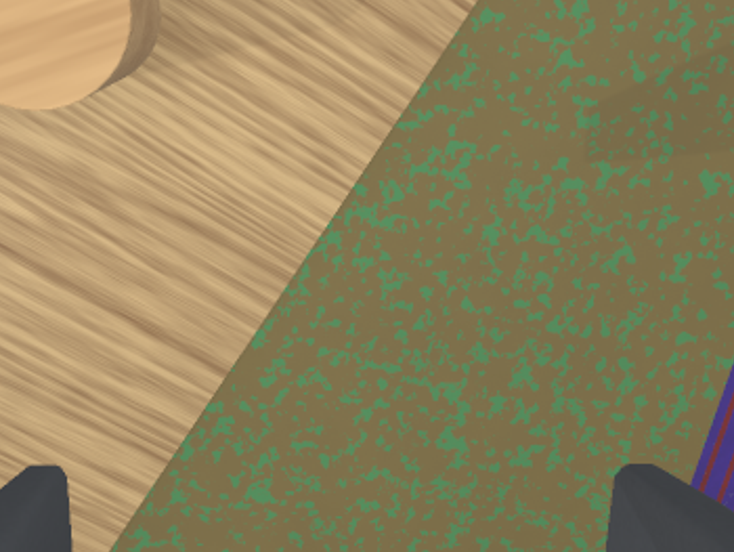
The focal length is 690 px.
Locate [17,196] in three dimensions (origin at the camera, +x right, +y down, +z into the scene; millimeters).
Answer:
(-115, -26, 214)

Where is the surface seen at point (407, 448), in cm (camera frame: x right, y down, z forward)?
(1.4, 6.4, 27.7)

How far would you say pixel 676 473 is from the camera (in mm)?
303

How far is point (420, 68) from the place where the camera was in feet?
0.739

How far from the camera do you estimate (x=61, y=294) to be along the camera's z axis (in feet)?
0.750

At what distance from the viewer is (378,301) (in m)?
0.254

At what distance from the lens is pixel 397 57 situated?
0.223 meters

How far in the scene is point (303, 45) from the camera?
215 mm

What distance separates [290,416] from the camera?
0.263 meters

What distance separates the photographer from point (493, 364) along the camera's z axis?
0.271m
